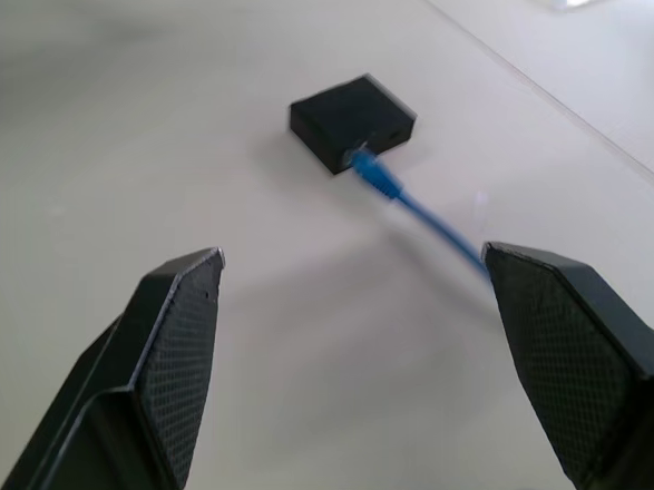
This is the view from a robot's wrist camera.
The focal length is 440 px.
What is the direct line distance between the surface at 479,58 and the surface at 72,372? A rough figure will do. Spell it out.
thirty-two centimetres
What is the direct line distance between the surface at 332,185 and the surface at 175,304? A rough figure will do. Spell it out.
sixteen centimetres
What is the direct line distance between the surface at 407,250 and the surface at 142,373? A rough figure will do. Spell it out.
sixteen centimetres
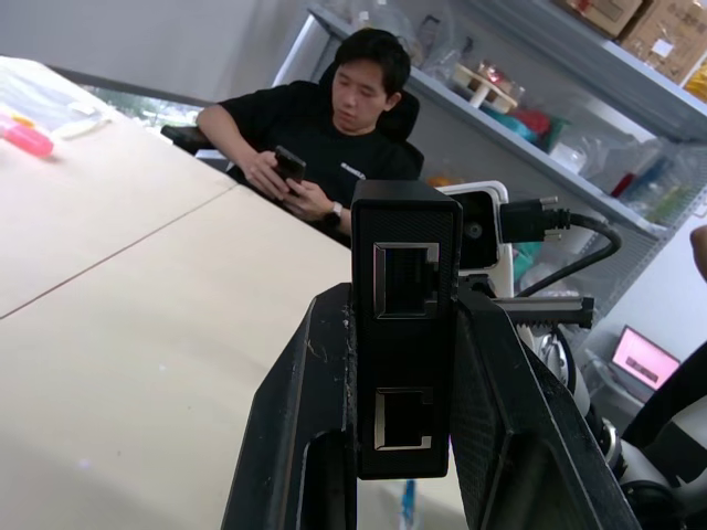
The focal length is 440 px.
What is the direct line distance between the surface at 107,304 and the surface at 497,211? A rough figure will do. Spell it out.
twenty-seven centimetres
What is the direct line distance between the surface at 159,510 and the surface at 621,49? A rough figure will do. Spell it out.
one hundred forty-seven centimetres
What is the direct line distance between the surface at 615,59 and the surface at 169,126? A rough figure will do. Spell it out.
one hundred nineteen centimetres
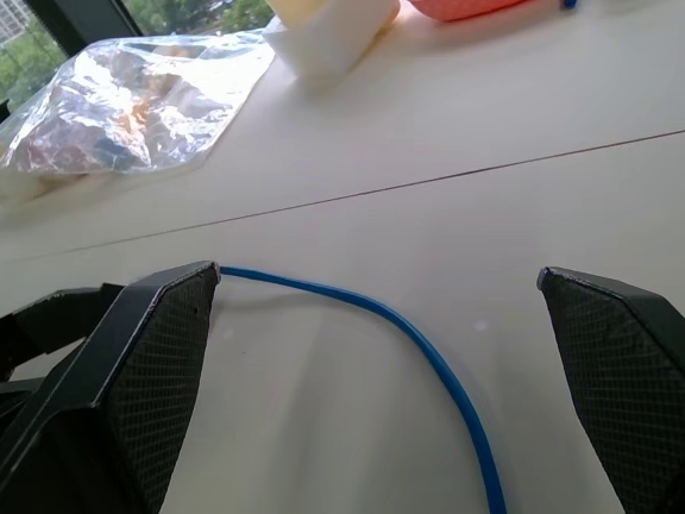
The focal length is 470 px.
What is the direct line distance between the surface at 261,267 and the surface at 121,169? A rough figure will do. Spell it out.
twenty-seven centimetres
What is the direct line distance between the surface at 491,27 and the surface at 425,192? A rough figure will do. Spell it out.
eighteen centimetres
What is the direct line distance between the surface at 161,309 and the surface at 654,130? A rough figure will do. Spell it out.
twenty centimetres
